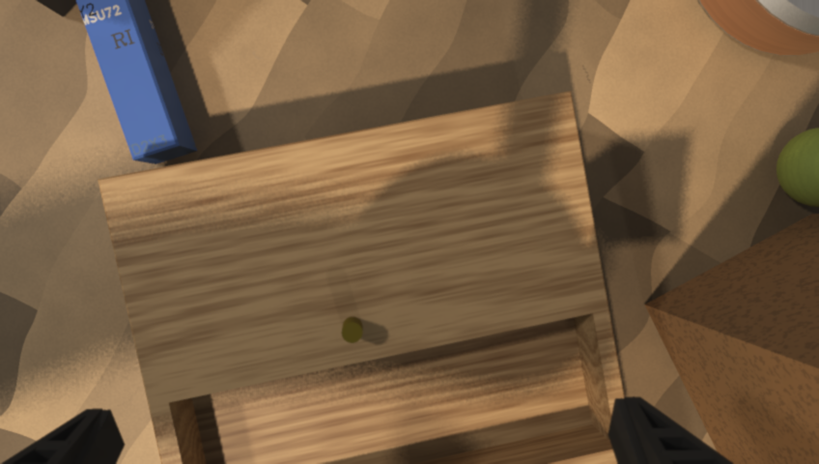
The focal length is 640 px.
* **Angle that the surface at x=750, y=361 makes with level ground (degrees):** 90
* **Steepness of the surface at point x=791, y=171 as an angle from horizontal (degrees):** 79
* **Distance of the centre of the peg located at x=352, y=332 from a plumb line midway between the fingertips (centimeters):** 0.7
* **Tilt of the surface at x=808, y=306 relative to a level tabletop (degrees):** 90
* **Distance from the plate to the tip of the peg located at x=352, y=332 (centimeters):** 0.9
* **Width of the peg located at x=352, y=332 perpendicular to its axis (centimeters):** 0.6
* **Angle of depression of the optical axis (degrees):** 85
